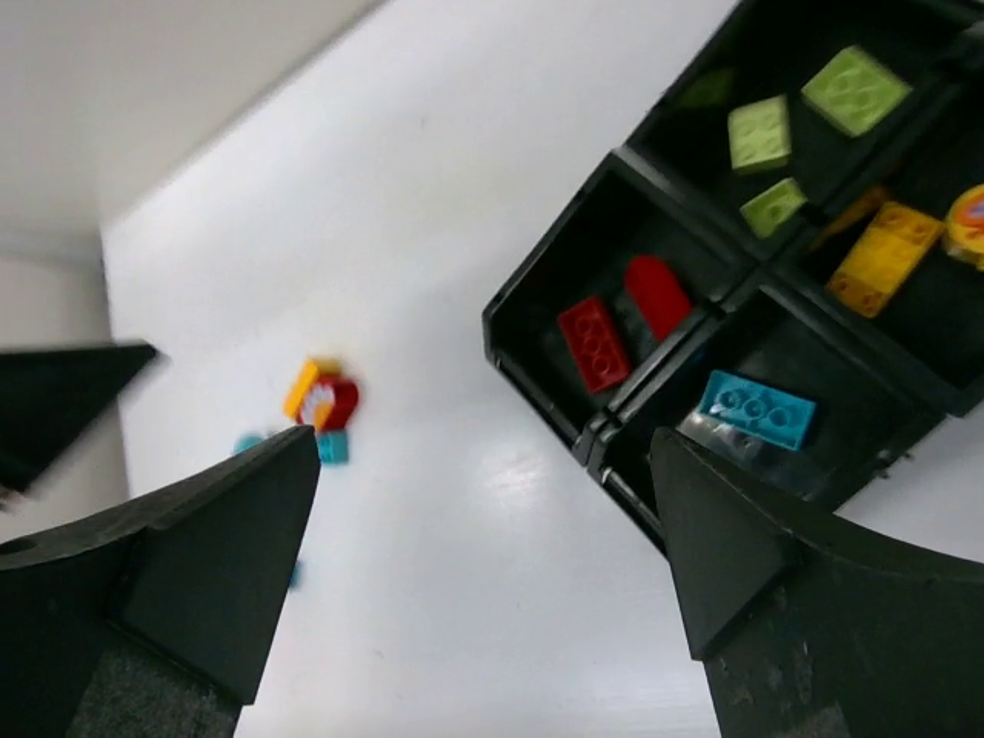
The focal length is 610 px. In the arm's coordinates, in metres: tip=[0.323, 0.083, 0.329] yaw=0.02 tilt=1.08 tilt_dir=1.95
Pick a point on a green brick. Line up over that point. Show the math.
Green brick: at (852, 91)
Where the gripper would land: (744, 434)
Gap right in the picture ≈ 0.072 m
Gap up in the picture ≈ 0.208 m
Picture right, in the arm's axes = (cos(yaw), sin(yaw)) = (cos(0.02), sin(0.02)) = (1.000, 0.020)
Picture up, in the arm's axes = (-sin(yaw), cos(yaw)) = (-0.020, 1.000)
Move = gap right × picture right + gap up × picture up = 0.072 × (1.000, 0.020) + 0.208 × (-0.020, 1.000) = (0.068, 0.209) m
Goal = tip + move = (0.323, 0.083) + (0.068, 0.209) = (0.391, 0.292) m
Distance to move = √(0.068² + 0.209²) = 0.220 m
Lined up before the move (within 0.02 m)? 0.220 ≥ 0.02, so no
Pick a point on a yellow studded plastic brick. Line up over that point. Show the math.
Yellow studded plastic brick: at (900, 234)
Where the gripper would land: (744, 434)
Gap right in the picture ≈ 0.091 m
Gap up in the picture ≈ 0.117 m
Picture right, in the arm's axes = (cos(yaw), sin(yaw)) = (cos(0.02), sin(0.02)) = (1.000, 0.020)
Picture up, in the arm's axes = (-sin(yaw), cos(yaw)) = (-0.020, 1.000)
Move = gap right × picture right + gap up × picture up = 0.091 × (1.000, 0.020) + 0.117 × (-0.020, 1.000) = (0.089, 0.119) m
Goal = tip + move = (0.323, 0.083) + (0.089, 0.119) = (0.412, 0.202) m
Distance to move = √(0.089² + 0.119²) = 0.149 m
Lined up before the move (within 0.02 m)? 0.149 ≥ 0.02, so no
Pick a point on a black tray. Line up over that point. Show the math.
Black tray: at (763, 45)
Where the gripper would land: (744, 434)
Gap right in the picture ≈ 0.025 m
Gap up in the picture ≈ 0.248 m
Picture right, in the arm's axes = (cos(yaw), sin(yaw)) = (cos(0.02), sin(0.02)) = (1.000, 0.020)
Picture up, in the arm's axes = (-sin(yaw), cos(yaw)) = (-0.020, 1.000)
Move = gap right × picture right + gap up × picture up = 0.025 × (1.000, 0.020) + 0.248 × (-0.020, 1.000) = (0.020, 0.248) m
Goal = tip + move = (0.323, 0.083) + (0.020, 0.248) = (0.343, 0.331) m
Distance to move = √(0.020² + 0.248²) = 0.249 m
Lined up before the move (within 0.02 m)? 0.249 ≥ 0.02, so no
